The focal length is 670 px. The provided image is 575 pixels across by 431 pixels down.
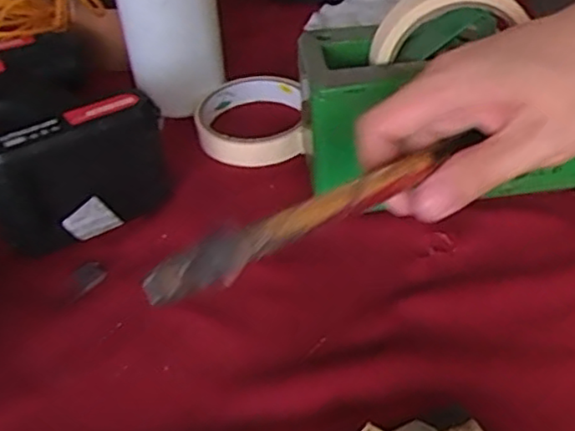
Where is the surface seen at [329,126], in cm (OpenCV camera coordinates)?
(2.4, -5.0, 37.4)

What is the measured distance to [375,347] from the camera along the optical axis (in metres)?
0.34

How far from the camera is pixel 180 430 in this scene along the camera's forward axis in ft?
1.02

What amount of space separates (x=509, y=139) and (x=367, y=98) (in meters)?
0.10

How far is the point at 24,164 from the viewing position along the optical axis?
0.37 metres

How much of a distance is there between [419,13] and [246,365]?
0.691 ft

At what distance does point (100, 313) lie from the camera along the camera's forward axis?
0.37m

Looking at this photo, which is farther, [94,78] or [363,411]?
[94,78]

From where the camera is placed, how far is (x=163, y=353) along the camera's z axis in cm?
34.9

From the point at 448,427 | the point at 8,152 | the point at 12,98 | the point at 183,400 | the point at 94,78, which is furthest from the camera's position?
the point at 94,78

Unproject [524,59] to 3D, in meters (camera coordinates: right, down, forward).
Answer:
(0.099, -0.065, 0.278)

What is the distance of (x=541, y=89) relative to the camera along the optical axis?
10.84 inches

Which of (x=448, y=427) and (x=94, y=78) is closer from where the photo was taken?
(x=448, y=427)

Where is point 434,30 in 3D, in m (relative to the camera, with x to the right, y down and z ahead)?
(0.082, -0.103, 0.374)

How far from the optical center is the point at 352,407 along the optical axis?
1.024 feet

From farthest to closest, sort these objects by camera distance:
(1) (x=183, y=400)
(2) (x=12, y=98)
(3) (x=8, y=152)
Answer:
(2) (x=12, y=98), (3) (x=8, y=152), (1) (x=183, y=400)

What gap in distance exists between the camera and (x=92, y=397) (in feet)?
1.09

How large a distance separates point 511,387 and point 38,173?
0.27 meters

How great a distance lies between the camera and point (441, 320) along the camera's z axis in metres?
0.35

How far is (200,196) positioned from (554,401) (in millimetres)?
242

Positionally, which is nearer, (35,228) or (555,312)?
(555,312)

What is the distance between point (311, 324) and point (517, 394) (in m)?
0.11

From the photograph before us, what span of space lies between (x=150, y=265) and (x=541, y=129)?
0.23 meters
